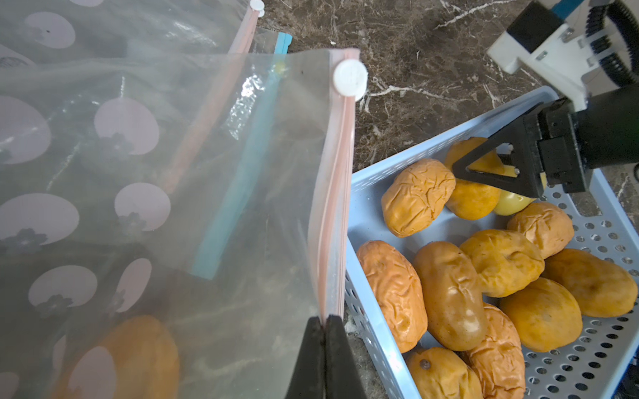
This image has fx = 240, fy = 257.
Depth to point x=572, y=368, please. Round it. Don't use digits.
twenty-four centimetres
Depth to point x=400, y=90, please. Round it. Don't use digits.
thirty-two centimetres
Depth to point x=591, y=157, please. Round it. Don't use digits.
nineteen centimetres
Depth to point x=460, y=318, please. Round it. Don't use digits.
twenty-one centimetres
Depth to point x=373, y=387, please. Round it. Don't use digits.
twenty-three centimetres
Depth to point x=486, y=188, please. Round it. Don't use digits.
twenty-six centimetres
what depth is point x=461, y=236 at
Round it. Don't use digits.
thirty centimetres
